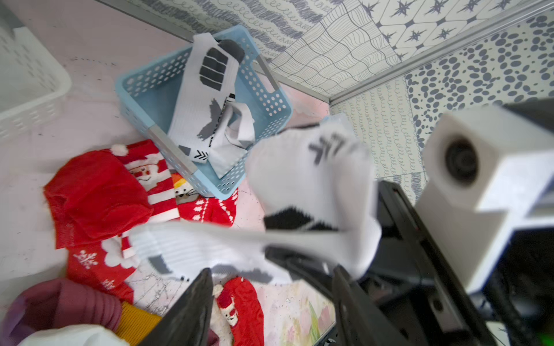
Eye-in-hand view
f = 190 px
> Which side of the image centre is crowded by the blue basket near (147,89), left or right?
left
> Suppose the gripper grabbed at its current spot and missed the red snowflake sock near (239,305); from the camera's view, was the miss to the left or right of the red snowflake sock near (239,305)?
right
> Which thirds line would the blue basket near (147,89) have to cross the centre of the frame to reach: left or right?
right
